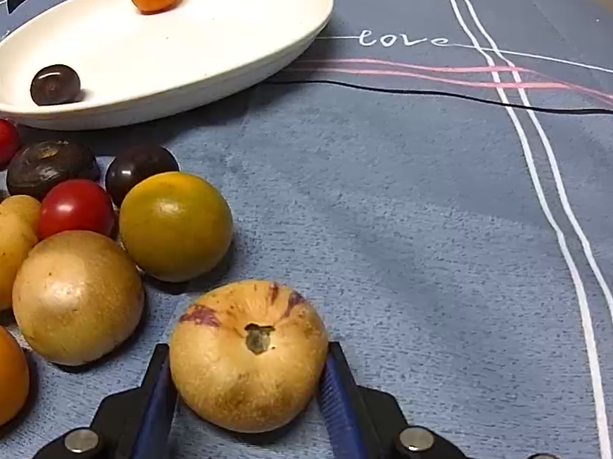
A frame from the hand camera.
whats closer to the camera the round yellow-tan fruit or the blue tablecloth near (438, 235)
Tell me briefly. It looks like the round yellow-tan fruit is nearer.
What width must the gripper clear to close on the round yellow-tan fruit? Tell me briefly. Somewhere near 1.5 inches.
